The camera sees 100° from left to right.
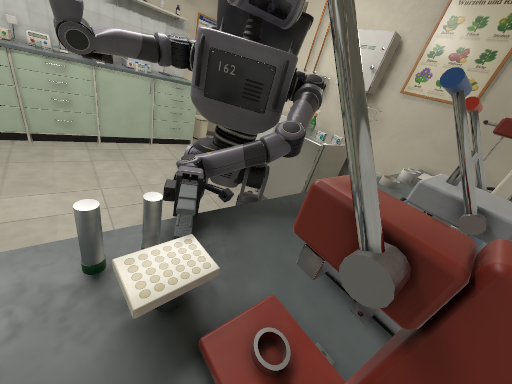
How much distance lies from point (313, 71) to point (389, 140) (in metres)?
1.160

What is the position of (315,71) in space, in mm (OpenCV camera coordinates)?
(680, -1377, 2446)

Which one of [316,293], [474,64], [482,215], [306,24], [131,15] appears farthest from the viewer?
[131,15]

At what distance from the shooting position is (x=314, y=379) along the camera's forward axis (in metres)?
0.252

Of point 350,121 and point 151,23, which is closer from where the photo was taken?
point 350,121

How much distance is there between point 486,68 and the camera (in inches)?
58.26

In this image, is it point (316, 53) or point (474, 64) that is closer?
point (474, 64)

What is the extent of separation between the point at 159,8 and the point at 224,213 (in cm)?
327.9

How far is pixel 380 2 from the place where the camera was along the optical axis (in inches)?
75.02

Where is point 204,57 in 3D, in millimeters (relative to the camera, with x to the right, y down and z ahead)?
(-169, -441, 702)

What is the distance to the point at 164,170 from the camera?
2.498 m

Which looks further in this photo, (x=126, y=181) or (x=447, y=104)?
(x=126, y=181)

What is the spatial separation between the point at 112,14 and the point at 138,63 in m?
0.597

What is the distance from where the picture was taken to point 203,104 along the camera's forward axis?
0.769 metres

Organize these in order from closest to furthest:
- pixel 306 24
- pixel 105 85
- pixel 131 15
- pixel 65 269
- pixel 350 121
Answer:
pixel 350 121 < pixel 65 269 < pixel 306 24 < pixel 105 85 < pixel 131 15

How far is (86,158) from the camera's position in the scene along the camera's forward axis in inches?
89.82

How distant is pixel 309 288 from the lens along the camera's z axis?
1.308 ft

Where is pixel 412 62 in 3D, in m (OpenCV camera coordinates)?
(1.306, -1.081, 1.787)

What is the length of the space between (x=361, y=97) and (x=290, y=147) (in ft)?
1.633

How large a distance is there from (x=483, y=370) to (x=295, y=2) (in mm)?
855

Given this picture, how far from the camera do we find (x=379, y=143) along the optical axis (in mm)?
2048

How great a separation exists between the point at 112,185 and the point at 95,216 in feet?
6.755

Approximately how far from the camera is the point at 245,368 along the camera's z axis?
0.243 metres
